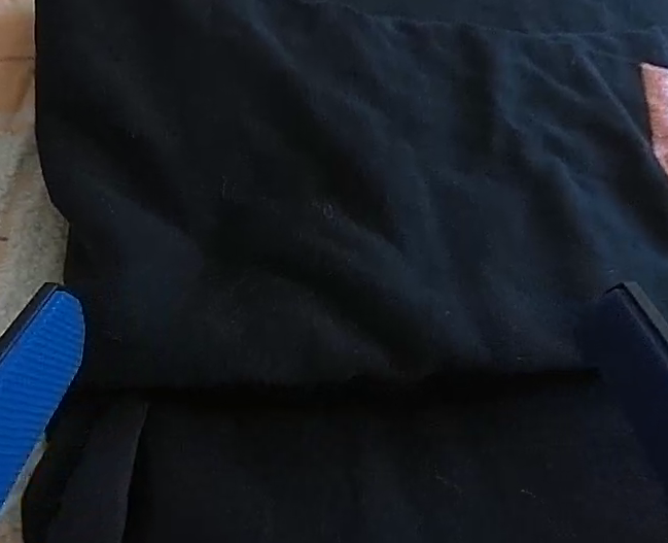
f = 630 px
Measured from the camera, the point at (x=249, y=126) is 18.5 cm away.
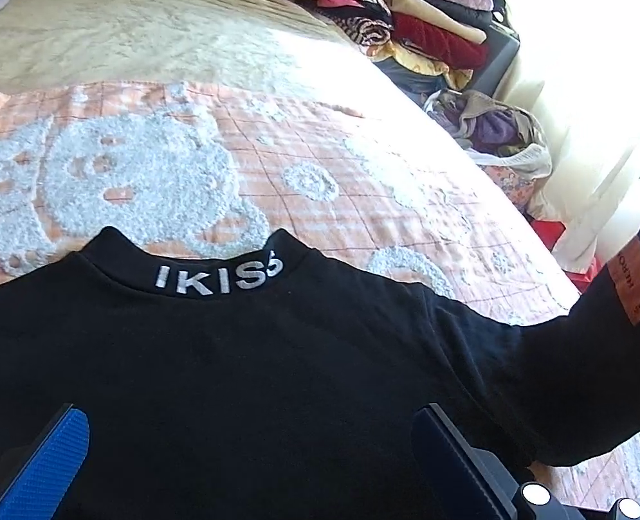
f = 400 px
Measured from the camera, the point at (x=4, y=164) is 27.4 cm away.
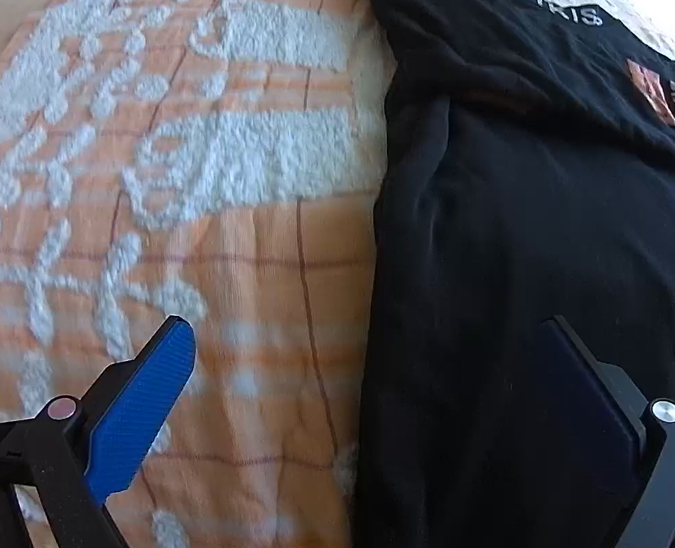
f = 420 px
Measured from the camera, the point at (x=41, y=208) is 15.8 cm away.
